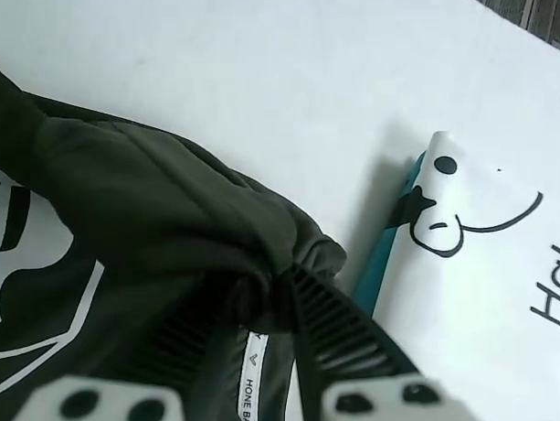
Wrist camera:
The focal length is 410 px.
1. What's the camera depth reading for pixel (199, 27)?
23 cm
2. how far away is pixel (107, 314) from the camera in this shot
17 cm
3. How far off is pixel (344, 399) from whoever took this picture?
8 cm
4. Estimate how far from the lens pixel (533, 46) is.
28 cm
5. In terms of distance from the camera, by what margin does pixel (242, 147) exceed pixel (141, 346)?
14 cm
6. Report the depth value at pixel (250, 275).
13 cm
